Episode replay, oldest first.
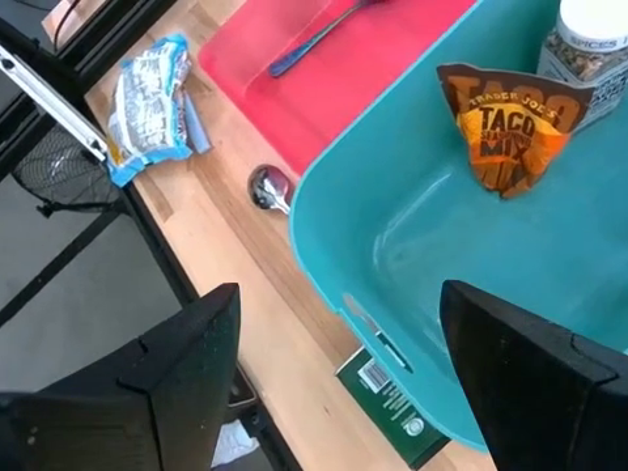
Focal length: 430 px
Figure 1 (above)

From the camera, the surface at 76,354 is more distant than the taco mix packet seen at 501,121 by 1264 mm.
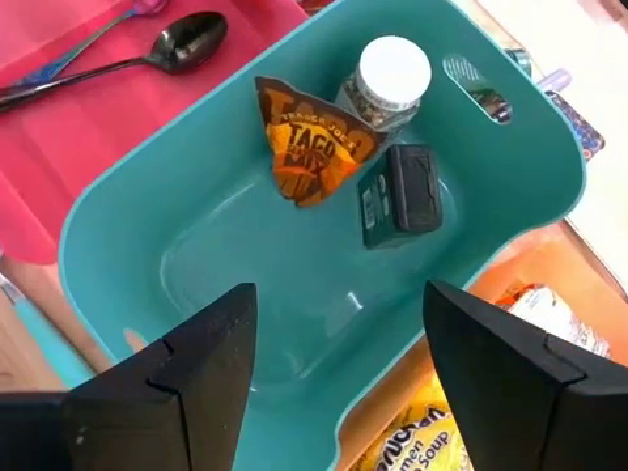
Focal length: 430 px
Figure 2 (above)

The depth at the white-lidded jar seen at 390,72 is 257 mm.
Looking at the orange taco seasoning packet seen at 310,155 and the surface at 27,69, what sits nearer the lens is the orange taco seasoning packet seen at 310,155.
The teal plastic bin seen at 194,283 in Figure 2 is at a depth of 319 mm.
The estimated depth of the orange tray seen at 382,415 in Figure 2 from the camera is 263 mm.
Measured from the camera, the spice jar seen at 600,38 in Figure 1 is 226 mm away.
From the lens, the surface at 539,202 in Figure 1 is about 311 mm away.
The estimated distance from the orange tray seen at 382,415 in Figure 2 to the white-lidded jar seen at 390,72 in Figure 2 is 210 mm.
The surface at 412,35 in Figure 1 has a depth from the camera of 387 mm.
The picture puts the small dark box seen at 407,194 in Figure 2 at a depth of 272 mm.
